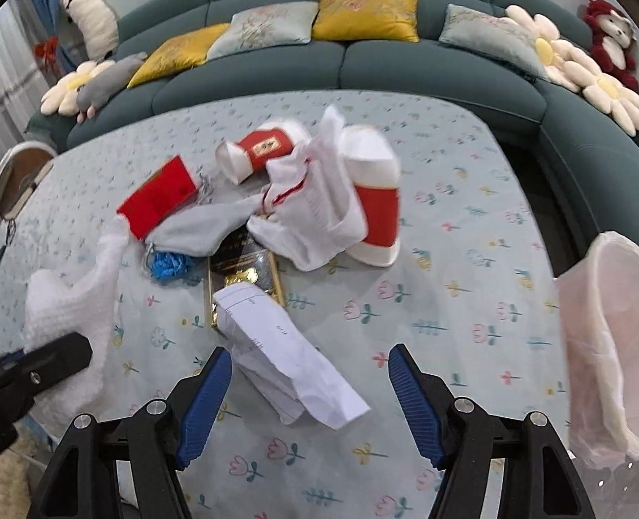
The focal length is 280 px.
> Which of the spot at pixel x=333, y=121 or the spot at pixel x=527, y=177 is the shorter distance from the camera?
spot at pixel x=333, y=121
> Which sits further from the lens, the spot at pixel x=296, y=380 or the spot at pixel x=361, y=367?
spot at pixel x=361, y=367
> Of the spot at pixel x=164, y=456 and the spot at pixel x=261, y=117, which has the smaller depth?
spot at pixel x=164, y=456
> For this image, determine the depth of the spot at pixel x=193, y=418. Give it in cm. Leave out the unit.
6.8
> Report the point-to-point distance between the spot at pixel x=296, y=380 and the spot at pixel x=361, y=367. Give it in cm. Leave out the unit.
5.6
